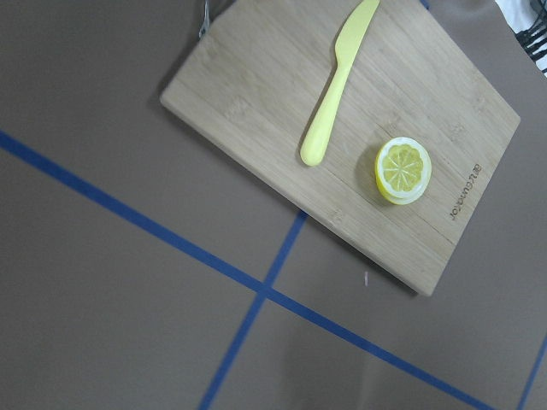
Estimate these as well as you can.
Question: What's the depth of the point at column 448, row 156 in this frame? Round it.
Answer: Roughly 42 centimetres

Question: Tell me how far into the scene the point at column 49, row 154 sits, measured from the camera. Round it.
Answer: Roughly 30 centimetres

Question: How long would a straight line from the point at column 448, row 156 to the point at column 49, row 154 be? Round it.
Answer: Roughly 38 centimetres

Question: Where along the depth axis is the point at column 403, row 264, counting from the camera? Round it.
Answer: Roughly 41 centimetres

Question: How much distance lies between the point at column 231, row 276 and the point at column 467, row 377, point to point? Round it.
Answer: Roughly 32 centimetres

